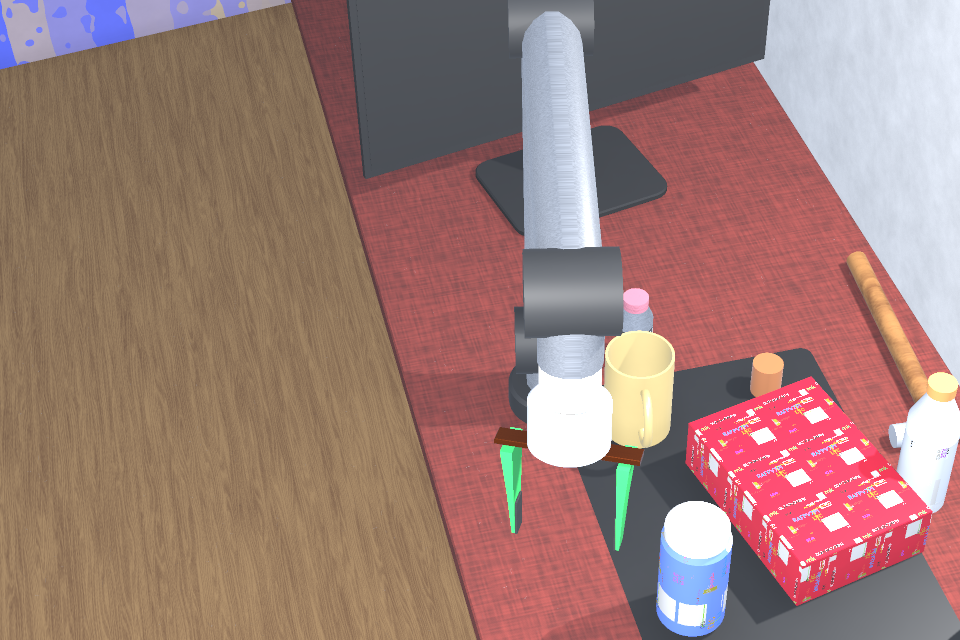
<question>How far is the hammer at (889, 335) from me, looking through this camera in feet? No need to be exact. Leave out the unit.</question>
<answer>7</answer>
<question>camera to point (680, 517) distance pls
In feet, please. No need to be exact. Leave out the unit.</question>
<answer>5</answer>
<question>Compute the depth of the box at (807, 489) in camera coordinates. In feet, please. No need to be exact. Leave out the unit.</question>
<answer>6</answer>
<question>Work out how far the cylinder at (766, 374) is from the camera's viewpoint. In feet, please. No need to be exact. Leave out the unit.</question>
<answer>6</answer>
